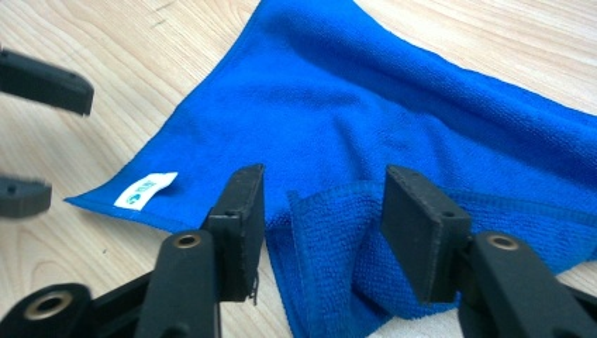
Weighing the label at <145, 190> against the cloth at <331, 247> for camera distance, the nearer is the cloth.
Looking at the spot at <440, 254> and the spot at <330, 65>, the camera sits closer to the spot at <440, 254>.
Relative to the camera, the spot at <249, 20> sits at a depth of twenty-five centimetres.
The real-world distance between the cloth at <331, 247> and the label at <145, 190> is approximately eleven centimetres.
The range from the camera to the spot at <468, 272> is seven centimetres.
